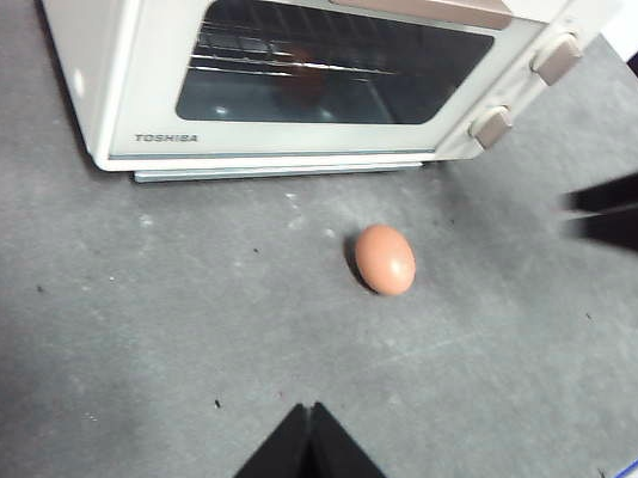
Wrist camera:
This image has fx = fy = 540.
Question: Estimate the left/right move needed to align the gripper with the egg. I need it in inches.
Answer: right 2.2

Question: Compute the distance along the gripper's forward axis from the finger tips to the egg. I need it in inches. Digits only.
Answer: 11.5

